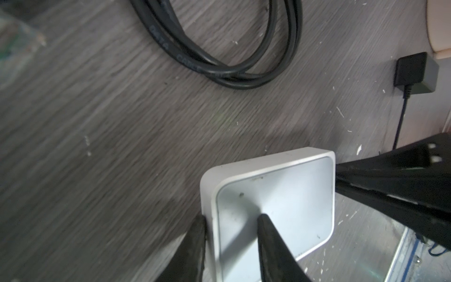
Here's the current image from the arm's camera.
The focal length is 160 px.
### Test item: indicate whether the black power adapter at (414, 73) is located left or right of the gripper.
right

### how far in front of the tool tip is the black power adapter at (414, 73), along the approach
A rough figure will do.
14 centimetres

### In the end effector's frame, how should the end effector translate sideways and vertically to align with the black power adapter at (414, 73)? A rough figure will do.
23 centimetres right and 6 centimetres up

